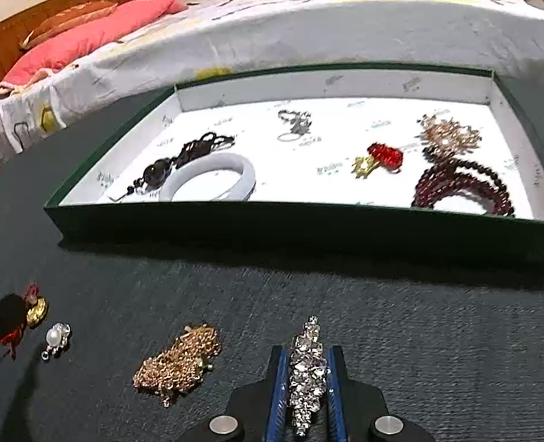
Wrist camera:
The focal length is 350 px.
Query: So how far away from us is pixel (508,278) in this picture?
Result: Its depth is about 14.1 cm.
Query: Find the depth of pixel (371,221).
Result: I'd estimate 14.8 cm.
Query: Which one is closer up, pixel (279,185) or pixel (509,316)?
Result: The closer one is pixel (509,316).
